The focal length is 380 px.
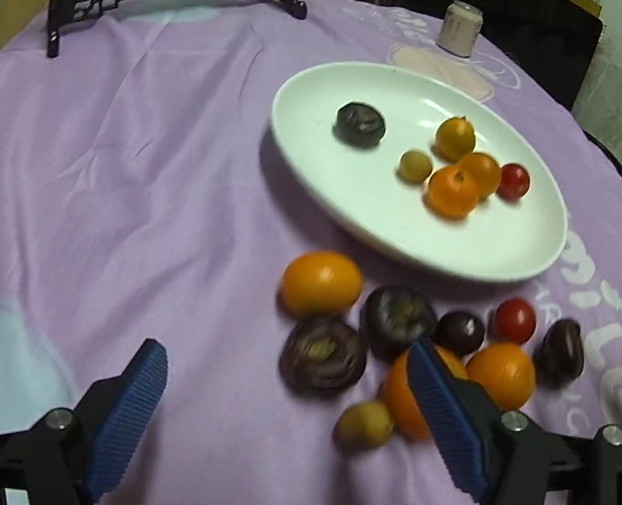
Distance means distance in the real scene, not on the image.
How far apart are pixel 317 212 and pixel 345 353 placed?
10.6cm

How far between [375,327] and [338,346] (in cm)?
2.4

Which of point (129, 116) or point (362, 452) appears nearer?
point (362, 452)

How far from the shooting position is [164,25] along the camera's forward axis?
0.428m

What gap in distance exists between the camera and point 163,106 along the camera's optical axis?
29.0 centimetres

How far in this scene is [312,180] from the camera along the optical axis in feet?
0.705

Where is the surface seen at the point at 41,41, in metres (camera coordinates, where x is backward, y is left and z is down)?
(-0.363, 0.362, -0.288)

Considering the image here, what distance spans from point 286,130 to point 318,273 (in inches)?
4.71

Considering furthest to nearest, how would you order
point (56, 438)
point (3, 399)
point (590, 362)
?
point (590, 362) > point (3, 399) > point (56, 438)

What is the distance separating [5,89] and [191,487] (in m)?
0.419

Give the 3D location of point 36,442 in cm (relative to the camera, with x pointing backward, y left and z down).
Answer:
(-5.8, 5.8, 4.2)

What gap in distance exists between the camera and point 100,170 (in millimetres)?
232

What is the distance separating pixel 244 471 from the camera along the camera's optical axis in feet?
0.472

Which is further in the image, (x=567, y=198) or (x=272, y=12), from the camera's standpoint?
(x=272, y=12)

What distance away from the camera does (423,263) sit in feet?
0.649

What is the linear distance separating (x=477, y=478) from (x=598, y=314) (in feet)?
0.895

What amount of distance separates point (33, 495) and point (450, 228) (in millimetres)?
269

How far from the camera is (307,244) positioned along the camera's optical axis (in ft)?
0.757

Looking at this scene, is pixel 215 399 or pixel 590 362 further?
pixel 590 362

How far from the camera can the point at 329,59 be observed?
1.370ft

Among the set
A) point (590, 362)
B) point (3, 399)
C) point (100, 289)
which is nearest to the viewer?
point (3, 399)

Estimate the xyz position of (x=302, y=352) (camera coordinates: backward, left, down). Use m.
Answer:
(-0.171, 0.004, 0.046)

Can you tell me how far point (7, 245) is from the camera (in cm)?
17.9
